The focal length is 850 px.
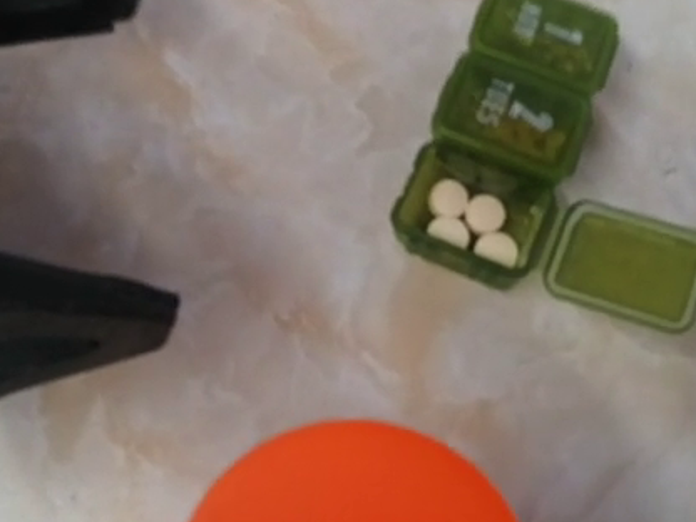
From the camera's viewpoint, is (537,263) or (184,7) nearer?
(537,263)

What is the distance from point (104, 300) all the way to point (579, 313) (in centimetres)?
14.5

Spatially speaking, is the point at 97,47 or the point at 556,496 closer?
the point at 556,496

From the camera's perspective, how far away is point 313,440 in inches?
4.73

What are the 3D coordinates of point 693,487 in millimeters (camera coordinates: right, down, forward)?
(96, 63, 228)

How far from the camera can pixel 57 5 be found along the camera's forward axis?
8.16 inches

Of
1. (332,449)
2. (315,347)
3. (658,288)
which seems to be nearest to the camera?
(332,449)

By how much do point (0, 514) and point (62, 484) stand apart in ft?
0.06

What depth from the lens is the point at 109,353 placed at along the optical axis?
161 millimetres

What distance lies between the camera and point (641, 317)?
213mm

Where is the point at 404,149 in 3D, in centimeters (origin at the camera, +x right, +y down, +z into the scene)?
(1.7, -3.3, 25.5)

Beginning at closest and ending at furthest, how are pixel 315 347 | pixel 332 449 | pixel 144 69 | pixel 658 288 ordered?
pixel 332 449, pixel 658 288, pixel 315 347, pixel 144 69

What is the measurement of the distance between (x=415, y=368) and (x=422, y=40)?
0.343 feet

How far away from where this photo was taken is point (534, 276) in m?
0.24

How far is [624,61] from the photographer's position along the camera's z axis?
268 millimetres

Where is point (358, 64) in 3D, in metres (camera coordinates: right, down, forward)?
(0.004, -0.062, 0.264)

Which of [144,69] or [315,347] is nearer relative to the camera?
[315,347]

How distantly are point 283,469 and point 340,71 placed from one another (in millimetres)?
169

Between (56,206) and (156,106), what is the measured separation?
0.04 metres

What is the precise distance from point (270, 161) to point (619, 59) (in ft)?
0.39

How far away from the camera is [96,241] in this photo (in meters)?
0.24

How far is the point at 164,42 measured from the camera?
26.4 centimetres

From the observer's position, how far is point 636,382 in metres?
0.24
